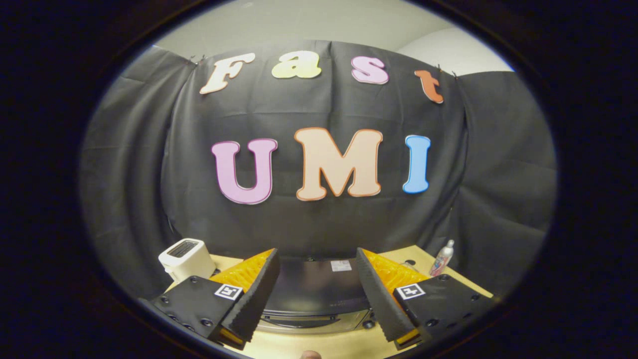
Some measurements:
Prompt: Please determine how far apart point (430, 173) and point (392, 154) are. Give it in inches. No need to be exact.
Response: 11 inches.

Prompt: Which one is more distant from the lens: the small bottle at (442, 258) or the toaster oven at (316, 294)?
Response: The small bottle.

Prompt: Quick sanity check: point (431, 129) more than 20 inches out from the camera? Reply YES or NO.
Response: YES.

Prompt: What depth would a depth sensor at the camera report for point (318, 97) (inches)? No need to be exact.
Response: 23 inches.

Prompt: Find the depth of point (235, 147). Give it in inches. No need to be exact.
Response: 23 inches.

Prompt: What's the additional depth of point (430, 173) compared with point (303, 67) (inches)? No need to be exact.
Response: 7 inches.

